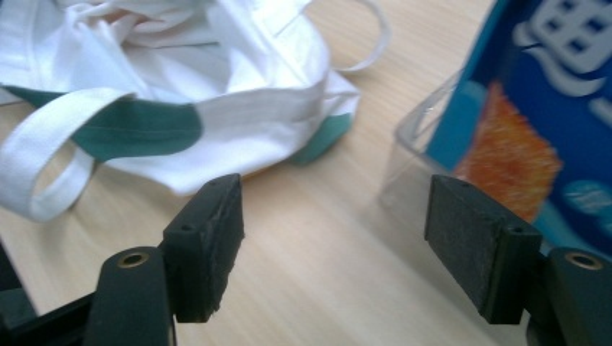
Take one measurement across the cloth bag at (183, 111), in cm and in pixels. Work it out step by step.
Actual span: about 21.7 cm
Edges: (36, 111), (354, 111)
Span in the image = 354 - 36 = 318 px
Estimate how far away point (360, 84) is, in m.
0.305
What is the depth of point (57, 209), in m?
0.243
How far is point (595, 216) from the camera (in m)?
0.126
